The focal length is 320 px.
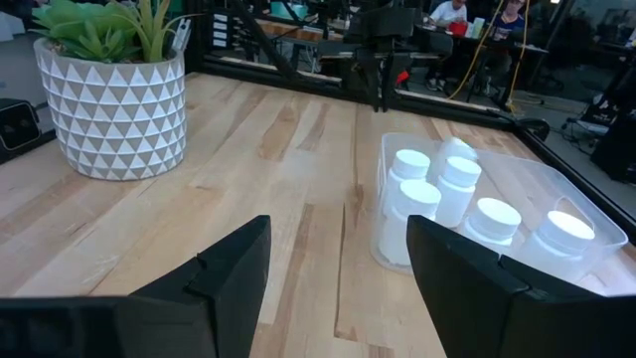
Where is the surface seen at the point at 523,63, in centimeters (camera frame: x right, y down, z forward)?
(232.9, -127.9, 359.8)

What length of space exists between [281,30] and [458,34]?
2.628 metres

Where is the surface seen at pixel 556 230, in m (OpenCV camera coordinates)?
(0.196, 0.044, 0.260)

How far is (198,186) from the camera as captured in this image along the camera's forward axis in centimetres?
36.3

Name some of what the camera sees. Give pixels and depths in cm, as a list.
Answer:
- basket (582,244): 25.4 cm

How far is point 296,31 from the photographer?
1.700 metres

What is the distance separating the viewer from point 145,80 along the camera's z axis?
0.998ft

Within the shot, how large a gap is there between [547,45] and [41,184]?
15.139 ft

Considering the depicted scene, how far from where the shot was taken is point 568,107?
3.743 meters

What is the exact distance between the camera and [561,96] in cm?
375.6

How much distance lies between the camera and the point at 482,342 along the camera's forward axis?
68mm

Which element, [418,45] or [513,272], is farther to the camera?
[418,45]

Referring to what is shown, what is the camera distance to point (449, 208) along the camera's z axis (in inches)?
13.06

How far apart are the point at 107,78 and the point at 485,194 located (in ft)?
1.569

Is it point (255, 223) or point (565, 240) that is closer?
point (255, 223)

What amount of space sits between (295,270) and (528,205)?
1.194 feet

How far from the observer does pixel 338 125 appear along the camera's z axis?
598 mm

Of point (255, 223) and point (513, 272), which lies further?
point (255, 223)
